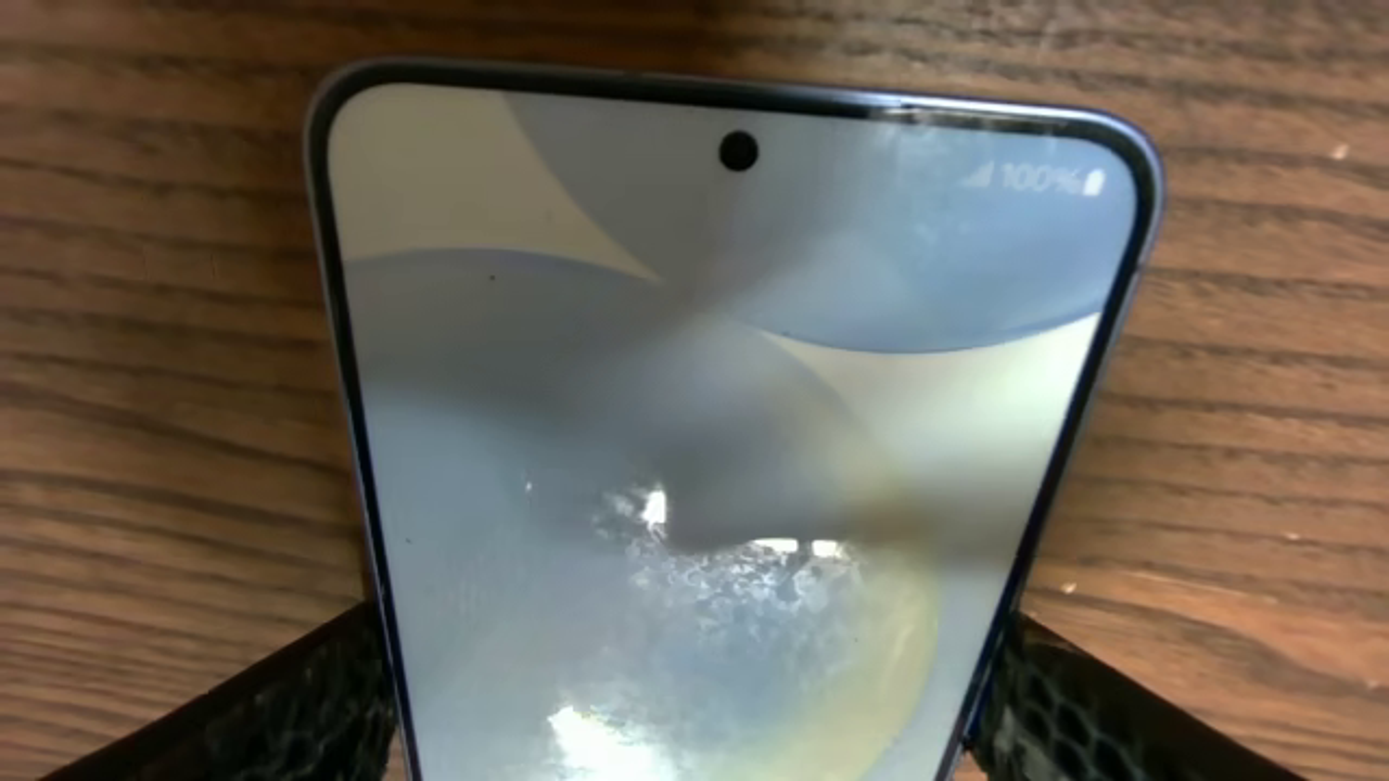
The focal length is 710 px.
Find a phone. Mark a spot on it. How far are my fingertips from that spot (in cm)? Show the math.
Where the fingertips would meet: pixel (689, 641), depth ≈ 9.5 cm
Phone: pixel (725, 306), depth ≈ 6.9 cm
Ahead = object depth − fingertip depth = 6.9 − 9.5 = -2.6 cm
Right of the fingertips ≈ 0.4 cm
Down from the fingertips ≈ -4.2 cm
Distance = √(ahead² + right² + down²) = √((-2.6)² + 0.4² + (-4.2)²) = 5.0 cm
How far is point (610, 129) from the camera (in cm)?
6.3
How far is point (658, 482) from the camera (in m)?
0.08
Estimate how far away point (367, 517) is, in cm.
8.3
